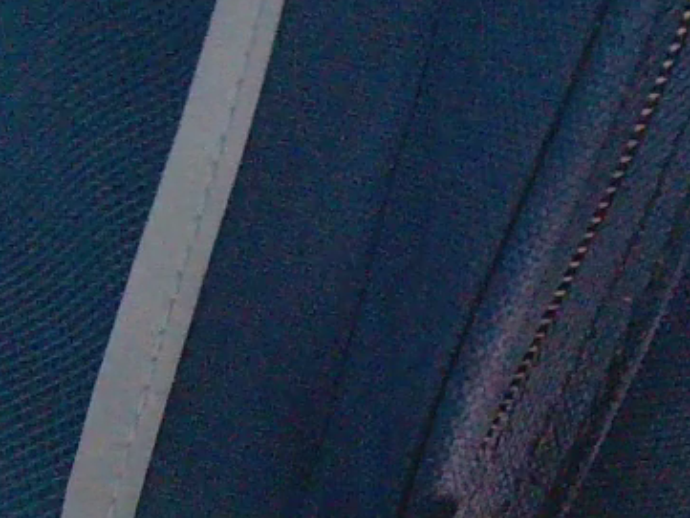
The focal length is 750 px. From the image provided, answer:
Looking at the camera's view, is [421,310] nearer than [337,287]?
Yes

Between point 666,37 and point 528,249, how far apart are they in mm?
30

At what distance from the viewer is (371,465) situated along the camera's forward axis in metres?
0.091

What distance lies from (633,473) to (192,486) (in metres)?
0.066

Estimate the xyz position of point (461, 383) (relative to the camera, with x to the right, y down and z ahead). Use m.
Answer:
(0.012, 0.013, 0.078)

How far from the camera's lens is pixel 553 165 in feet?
0.260

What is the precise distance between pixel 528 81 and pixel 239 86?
1.91 inches

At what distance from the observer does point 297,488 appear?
108mm

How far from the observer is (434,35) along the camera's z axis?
105 mm

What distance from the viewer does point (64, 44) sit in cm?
12.7

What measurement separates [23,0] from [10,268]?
0.046 meters

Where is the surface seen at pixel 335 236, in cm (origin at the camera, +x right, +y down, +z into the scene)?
(-0.1, -0.3, 11.0)

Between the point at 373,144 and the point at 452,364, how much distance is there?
4.2cm

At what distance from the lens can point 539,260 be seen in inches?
3.10

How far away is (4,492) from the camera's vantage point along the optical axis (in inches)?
4.61

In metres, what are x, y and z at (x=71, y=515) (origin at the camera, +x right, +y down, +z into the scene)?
(-0.041, 0.039, 0.112)

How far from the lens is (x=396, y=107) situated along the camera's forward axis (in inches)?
4.28

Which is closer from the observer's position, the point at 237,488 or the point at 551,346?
the point at 551,346

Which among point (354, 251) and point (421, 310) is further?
point (354, 251)

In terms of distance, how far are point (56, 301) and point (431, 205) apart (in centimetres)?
6.3

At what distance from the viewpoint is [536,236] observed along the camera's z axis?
3.08 inches
